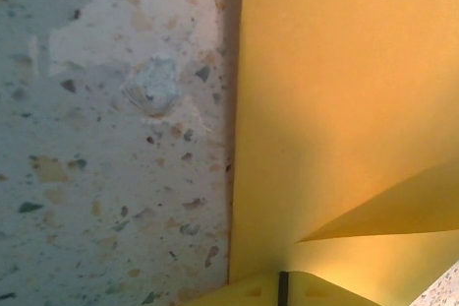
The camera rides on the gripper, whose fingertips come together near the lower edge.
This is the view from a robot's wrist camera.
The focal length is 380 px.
The end effector points straight at the thin orange-yellow creased paper sheet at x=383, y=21 after shifting 20 millimetres to the right and 61 millimetres up.
To be level with the thin orange-yellow creased paper sheet, the gripper must still advance 16 millimetres.
